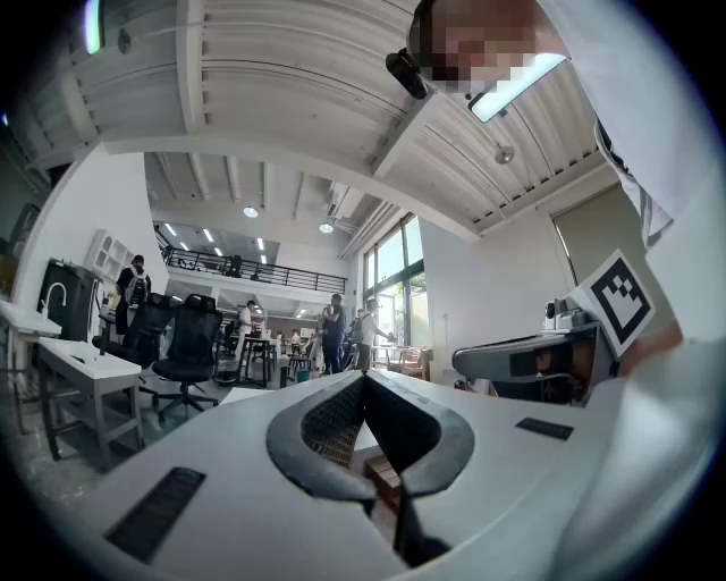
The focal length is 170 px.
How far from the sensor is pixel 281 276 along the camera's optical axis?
23.435ft

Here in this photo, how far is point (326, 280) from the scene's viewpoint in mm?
8239

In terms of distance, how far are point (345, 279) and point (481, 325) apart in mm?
6942

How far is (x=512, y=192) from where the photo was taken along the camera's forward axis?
6.099 ft

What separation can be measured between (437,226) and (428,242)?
0.440 metres

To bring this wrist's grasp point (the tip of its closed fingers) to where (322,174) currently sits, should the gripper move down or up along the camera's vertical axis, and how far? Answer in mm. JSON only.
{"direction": "up", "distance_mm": 1274}

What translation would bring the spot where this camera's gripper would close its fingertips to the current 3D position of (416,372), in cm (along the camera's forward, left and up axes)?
(264.6, -91.8, -146.6)

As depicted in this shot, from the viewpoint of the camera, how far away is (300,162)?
145.5cm

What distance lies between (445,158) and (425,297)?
327.6 centimetres

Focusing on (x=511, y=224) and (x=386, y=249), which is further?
(x=386, y=249)

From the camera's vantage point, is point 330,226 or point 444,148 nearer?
point 444,148

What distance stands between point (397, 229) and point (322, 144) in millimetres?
4717

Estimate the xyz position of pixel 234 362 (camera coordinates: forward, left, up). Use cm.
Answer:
(380.2, 359.5, -209.1)

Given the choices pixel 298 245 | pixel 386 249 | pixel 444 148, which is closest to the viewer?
pixel 444 148

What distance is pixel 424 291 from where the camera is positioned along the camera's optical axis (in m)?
4.348

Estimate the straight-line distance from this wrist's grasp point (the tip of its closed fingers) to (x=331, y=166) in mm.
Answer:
1947

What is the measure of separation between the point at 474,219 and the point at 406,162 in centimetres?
170.7

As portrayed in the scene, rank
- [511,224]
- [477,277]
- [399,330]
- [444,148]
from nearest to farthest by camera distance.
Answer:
1. [444,148]
2. [511,224]
3. [477,277]
4. [399,330]

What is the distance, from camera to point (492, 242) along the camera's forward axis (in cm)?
243.0

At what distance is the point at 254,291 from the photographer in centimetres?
634.7

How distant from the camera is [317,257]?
8.319m

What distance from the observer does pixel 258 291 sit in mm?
6413

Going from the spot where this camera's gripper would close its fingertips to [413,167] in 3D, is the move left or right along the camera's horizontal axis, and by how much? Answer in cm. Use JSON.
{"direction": "right", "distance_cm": 59.5}

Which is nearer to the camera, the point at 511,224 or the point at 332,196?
the point at 511,224

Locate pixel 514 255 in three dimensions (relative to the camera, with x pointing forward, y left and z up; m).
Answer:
(2.083, -2.286, 0.476)

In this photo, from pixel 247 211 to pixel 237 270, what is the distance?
255.4 centimetres

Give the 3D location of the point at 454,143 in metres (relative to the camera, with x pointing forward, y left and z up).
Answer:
(1.407, -0.984, 1.577)
